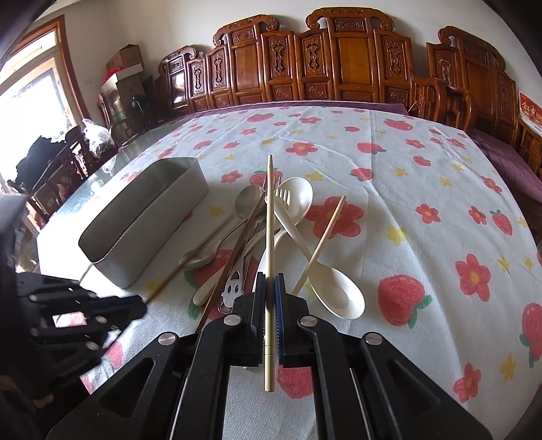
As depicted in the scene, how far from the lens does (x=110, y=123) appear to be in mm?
1324

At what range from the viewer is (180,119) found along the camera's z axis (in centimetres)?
136.7

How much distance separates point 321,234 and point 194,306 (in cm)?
14.6

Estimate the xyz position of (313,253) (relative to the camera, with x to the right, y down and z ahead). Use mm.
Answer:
(42, 24, 198)

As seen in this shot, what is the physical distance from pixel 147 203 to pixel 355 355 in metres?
0.374

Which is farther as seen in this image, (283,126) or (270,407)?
(283,126)

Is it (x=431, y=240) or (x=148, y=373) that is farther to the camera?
(x=431, y=240)

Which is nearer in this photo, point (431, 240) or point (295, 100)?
point (431, 240)

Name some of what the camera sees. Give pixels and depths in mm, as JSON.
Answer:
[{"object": "pale bamboo chopstick", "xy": [269, 217], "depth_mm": 156}]

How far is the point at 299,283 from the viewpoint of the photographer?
0.554ft

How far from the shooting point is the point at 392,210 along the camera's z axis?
217 millimetres

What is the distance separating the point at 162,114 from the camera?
161.1cm

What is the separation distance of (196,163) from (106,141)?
1.893 m

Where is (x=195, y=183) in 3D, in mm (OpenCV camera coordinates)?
(-104, -64, 277)

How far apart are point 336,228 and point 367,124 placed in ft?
1.163

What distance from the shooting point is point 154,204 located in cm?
22.0

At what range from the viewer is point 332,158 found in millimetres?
315

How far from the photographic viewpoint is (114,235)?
10.72 inches
